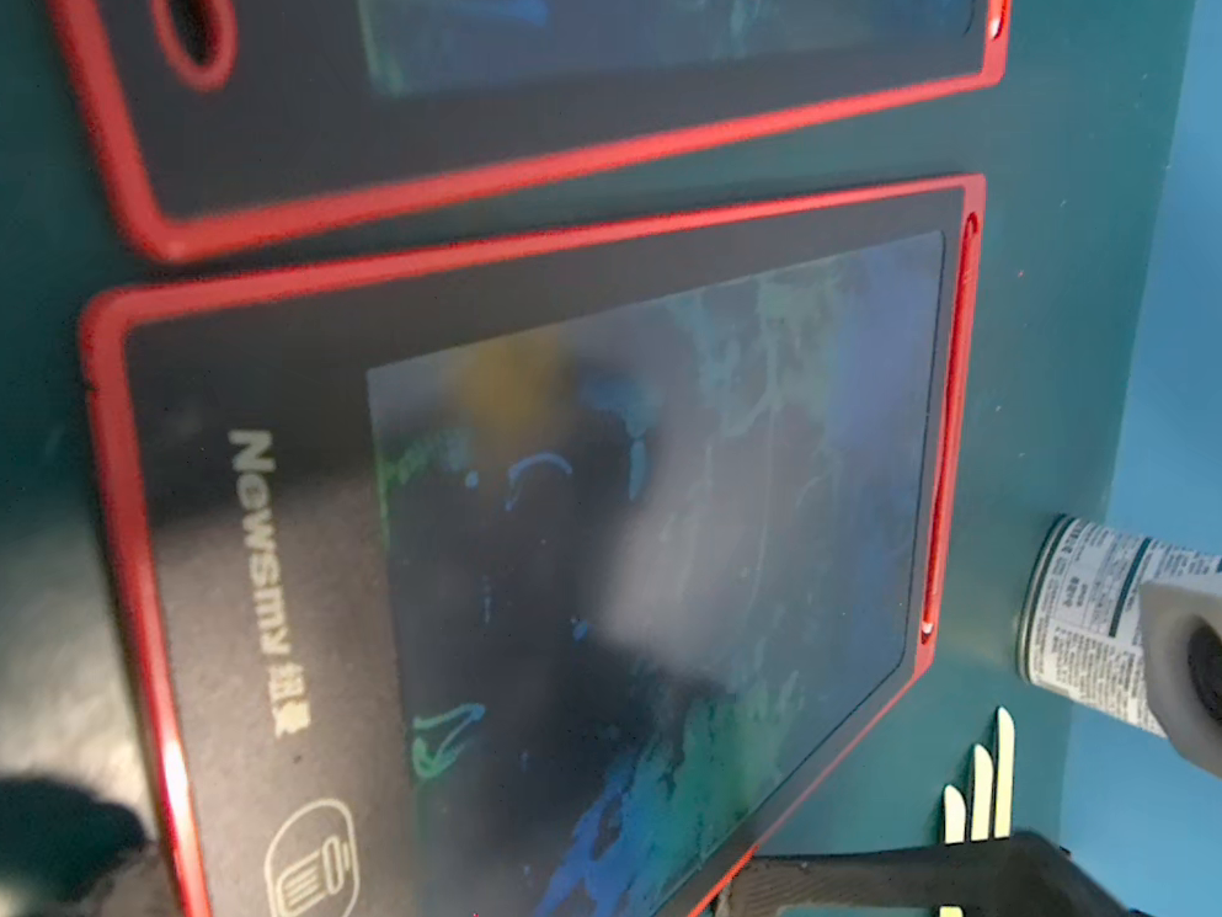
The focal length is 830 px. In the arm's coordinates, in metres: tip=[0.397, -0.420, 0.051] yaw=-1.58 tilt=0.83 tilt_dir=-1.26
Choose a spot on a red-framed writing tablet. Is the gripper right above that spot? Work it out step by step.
Red-framed writing tablet: pixel (539, 603)
Where the gripper would land: (418, 717)
Error right in the picture ≈ 0.023 m
Error up in the picture ≈ 0.008 m
Picture right, in the arm's axes = (cos(yaw), sin(yaw)) = (cos(-1.58), sin(-1.58)) = (-0.009, -1.000)
Picture up, in the arm's axes = (-sin(yaw), cos(yaw)) = (1.000, -0.009)
Move = error right × picture right + error up × picture up = 0.023 × (-0.009, -1.000) + 0.008 × (1.000, -0.009) = (0.008, -0.023) m
New position = tip + move = (0.397, -0.420) + (0.008, -0.023) = (0.405, -0.443) m
Distance to move = √(0.008² + (-0.023)²) = 0.024 m
Lined up (within 0.02 m)? 0.024 ≥ 0.02, so no
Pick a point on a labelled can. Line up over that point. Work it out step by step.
Labelled can: pixel (1078, 616)
Where the gripper would land: (418, 717)
Error right in the picture ≈ 0.285 m
Error up in the picture ≈ -0.088 m (as if seen from straight overhead; perspective puts the point's pixel above the landing spot)
Picture right, in the arm's axes = (cos(yaw), sin(yaw)) = (cos(-1.58), sin(-1.58)) = (-0.009, -1.000)
Picture up, in the arm's axes = (-sin(yaw), cos(yaw)) = (1.000, -0.009)
Move = error right × picture right + error up × picture up = 0.285 × (-0.009, -1.000) + (-0.088) × (1.000, -0.009) = (-0.091, -0.284) m
New position = tip + move = (0.397, -0.420) + (-0.091, -0.284) = (0.306, -0.704) m
Distance to move = √((-0.091)² + (-0.284)²) = 0.298 m
Lined up before the move (within 0.02 m)? 0.298 ≥ 0.02, so no
